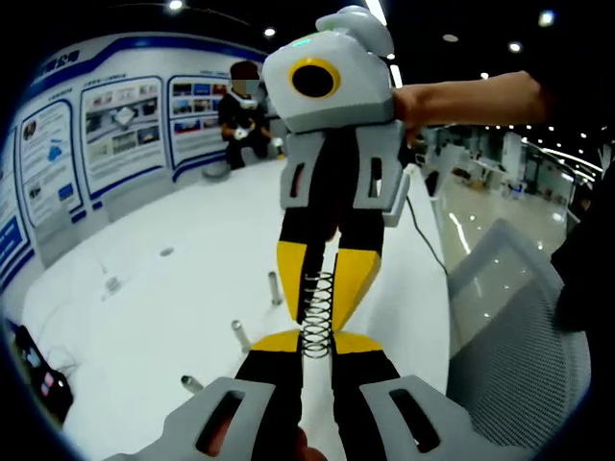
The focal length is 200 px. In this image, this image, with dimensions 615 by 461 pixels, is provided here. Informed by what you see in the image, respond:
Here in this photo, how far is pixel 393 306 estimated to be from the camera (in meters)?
0.280

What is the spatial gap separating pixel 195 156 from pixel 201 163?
0.438 feet

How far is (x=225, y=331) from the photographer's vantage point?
0.796 ft

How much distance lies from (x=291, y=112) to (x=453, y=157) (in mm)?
1244

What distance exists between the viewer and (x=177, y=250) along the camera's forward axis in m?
0.418

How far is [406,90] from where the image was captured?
0.144 m

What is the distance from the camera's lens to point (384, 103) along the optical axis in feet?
0.305

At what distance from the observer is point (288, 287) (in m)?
0.112

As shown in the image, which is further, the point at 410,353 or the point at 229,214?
the point at 229,214

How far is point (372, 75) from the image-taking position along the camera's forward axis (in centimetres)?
8.1

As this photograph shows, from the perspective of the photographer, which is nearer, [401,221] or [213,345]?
[213,345]

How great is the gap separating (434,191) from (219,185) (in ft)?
3.883

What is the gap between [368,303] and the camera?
29.0cm

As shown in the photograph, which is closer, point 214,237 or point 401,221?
point 214,237

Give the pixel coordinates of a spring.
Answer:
(317, 305)

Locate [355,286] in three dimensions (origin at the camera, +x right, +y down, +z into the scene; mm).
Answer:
(22, 25, 97)

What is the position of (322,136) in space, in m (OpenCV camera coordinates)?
(0.008, -0.066, 0.125)

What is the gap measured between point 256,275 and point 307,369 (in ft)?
0.649
